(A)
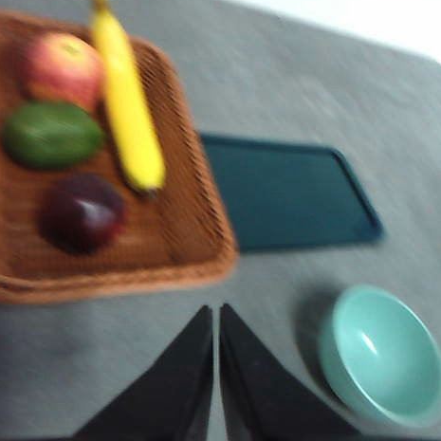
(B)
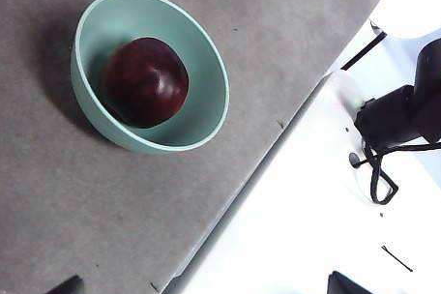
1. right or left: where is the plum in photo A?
left
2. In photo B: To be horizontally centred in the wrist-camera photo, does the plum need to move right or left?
right
